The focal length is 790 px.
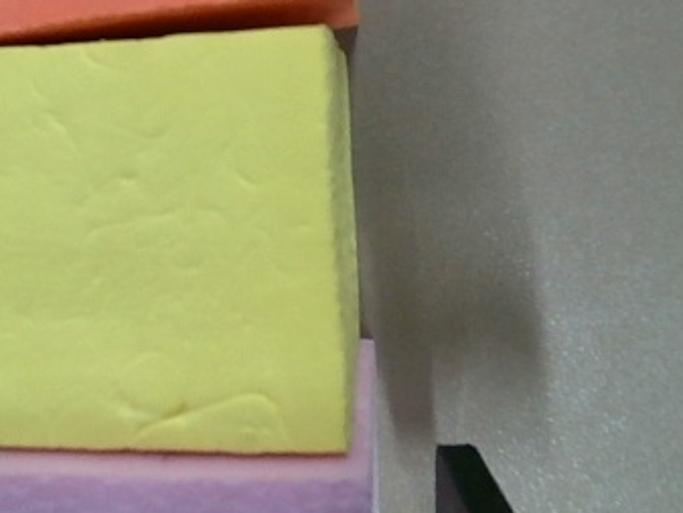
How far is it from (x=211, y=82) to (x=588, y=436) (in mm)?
114

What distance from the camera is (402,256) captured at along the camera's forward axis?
166 mm

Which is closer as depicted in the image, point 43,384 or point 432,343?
point 43,384

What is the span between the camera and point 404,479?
6.88 inches

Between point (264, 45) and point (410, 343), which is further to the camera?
point (410, 343)

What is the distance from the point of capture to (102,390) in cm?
11.1

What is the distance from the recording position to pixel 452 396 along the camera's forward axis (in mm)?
171

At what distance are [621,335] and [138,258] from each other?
0.105 m

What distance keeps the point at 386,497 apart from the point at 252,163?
0.321ft

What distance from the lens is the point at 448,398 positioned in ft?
0.561

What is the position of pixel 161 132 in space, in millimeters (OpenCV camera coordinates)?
(-25, -17, 104)

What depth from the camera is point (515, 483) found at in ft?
0.571

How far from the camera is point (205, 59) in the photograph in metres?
0.102

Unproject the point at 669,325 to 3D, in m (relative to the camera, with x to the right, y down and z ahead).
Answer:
(0.065, 0.013, 0.167)

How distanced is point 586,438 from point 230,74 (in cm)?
11.3

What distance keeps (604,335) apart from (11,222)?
0.118 meters

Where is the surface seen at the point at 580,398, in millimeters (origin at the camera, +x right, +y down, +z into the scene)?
(48, 29, 170)

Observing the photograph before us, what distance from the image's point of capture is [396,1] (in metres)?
0.156

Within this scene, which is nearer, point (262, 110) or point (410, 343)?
point (262, 110)

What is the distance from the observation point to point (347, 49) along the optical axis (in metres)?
0.159

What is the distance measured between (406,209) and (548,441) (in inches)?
2.22
